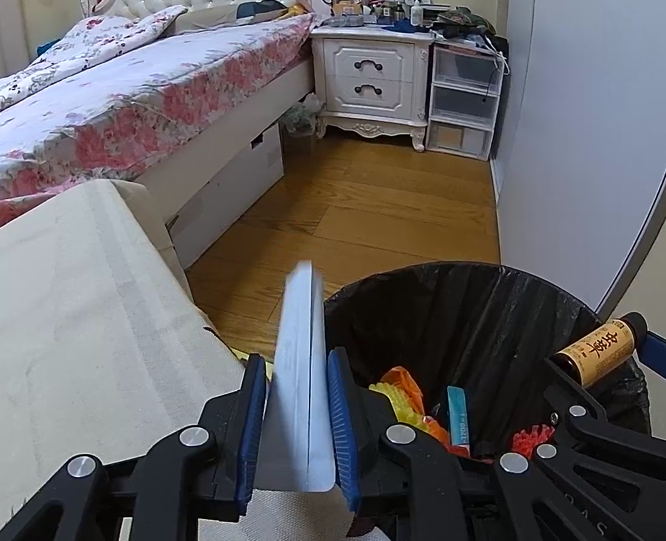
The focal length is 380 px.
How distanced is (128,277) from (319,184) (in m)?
1.297

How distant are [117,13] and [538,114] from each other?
8.403 ft

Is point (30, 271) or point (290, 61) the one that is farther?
point (290, 61)

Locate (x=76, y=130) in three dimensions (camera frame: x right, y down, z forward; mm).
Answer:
(-468, -264, 538)

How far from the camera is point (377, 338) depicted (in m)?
0.306

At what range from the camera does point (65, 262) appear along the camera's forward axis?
0.679ft

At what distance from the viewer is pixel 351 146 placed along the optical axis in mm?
1695

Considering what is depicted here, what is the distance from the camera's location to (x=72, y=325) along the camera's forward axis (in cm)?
16.8

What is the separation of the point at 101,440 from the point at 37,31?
11.347 ft

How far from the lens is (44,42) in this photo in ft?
6.337

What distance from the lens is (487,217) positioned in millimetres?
1309

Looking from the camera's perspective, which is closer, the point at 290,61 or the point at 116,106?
the point at 116,106

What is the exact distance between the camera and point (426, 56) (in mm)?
1368

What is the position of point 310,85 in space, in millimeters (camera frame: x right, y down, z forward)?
(-88, -848, 1569)

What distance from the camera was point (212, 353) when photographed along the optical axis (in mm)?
160

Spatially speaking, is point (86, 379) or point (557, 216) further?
point (557, 216)

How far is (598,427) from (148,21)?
2184mm
